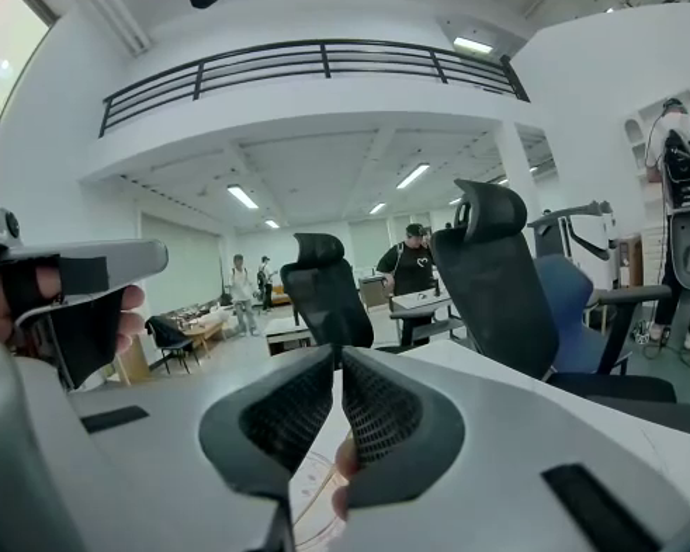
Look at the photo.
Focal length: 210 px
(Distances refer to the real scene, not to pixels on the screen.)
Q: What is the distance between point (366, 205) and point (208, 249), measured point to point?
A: 13.6 feet
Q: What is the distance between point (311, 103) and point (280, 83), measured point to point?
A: 1.2 feet
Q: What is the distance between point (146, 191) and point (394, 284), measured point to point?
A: 12.5 feet
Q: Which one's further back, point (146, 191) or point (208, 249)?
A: point (208, 249)
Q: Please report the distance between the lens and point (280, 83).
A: 4.6 feet
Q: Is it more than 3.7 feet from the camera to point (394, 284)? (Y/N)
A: Y
